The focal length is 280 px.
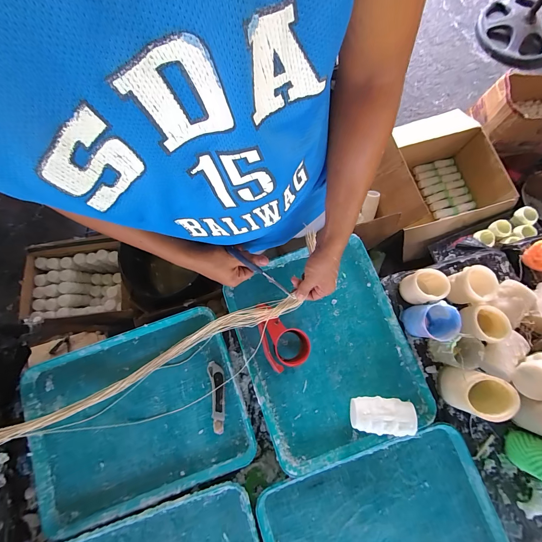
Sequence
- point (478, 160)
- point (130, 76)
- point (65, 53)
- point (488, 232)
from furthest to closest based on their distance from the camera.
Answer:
1. point (478, 160)
2. point (488, 232)
3. point (130, 76)
4. point (65, 53)

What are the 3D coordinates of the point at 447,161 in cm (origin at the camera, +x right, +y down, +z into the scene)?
(86.1, -53.5, 133.6)

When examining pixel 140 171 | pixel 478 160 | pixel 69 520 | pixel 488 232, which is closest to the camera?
pixel 140 171

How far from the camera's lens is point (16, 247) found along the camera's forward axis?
1450 mm

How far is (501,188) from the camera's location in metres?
1.157

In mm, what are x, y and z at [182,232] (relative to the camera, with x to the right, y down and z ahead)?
(-120, -53, 382)

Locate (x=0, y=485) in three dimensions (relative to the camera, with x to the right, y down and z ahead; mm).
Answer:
(-523, 415, 549)

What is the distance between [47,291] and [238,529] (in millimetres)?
1130

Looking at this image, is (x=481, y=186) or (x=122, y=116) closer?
(x=122, y=116)

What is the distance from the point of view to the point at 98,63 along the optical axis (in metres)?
0.187

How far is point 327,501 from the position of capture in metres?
0.560

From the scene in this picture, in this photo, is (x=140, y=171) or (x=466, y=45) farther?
(x=466, y=45)

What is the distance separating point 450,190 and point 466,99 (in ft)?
1.743

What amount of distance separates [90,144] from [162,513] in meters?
0.670

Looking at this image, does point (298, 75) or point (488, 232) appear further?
point (488, 232)

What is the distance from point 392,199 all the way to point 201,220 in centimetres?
93.2

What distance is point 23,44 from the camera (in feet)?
0.541

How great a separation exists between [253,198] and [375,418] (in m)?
0.475

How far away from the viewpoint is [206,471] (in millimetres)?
578

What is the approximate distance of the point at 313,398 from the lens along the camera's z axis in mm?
602

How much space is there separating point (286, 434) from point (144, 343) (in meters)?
0.373

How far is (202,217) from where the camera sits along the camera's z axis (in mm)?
356

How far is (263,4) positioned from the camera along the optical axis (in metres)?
0.180
